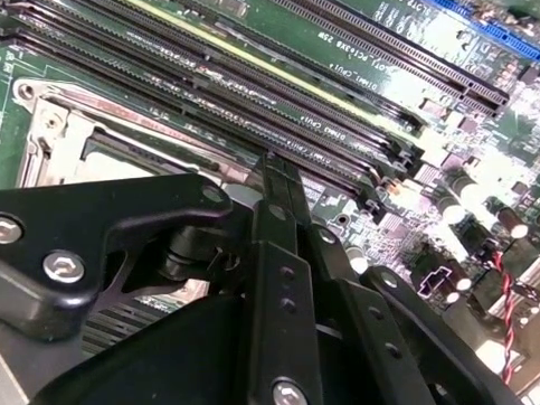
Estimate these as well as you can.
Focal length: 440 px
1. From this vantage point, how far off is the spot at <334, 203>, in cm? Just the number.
17.3
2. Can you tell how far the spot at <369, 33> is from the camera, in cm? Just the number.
13.7
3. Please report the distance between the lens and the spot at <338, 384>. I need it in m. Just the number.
0.079
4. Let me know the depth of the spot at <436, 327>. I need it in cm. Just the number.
10.9
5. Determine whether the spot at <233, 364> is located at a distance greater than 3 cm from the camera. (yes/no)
Yes
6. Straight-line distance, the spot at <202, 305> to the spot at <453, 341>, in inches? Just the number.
2.4
